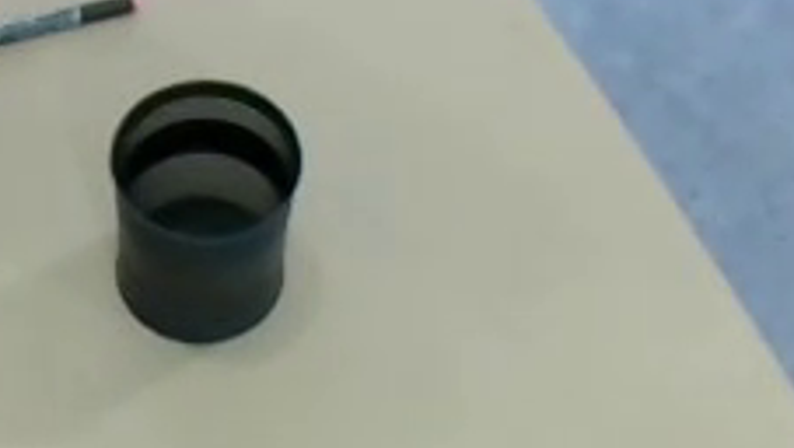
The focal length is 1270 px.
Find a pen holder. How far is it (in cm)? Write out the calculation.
Location: (208, 159)
Opposite edges: (204, 82), (204, 341)
Apparent size = 341 − 82 = 259 px
Real size ≈ 12.0 cm
Distance from the camera = focal length × real size ÷ apparent size = 1270 × 12.0 ÷ 259 = 58.8 cm
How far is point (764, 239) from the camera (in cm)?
178.0
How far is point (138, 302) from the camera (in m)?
0.596
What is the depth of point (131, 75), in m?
0.670
